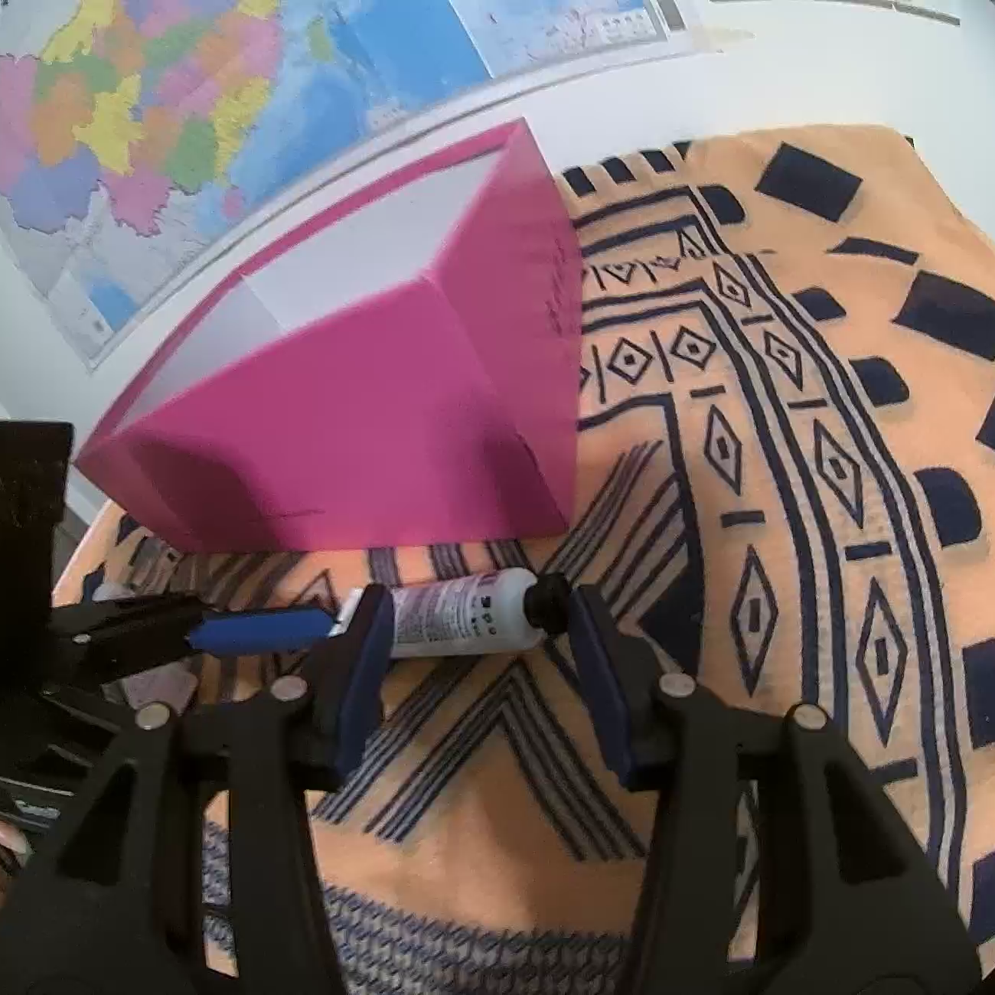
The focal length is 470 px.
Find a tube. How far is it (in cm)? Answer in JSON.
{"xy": [458, 616], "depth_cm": 13.0}
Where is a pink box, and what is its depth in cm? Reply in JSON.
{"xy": [373, 428], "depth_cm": 14.1}
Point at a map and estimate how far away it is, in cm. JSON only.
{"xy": [189, 138], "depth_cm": 30.1}
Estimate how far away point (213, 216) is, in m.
0.372
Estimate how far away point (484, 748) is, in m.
0.125
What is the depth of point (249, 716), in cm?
6.5
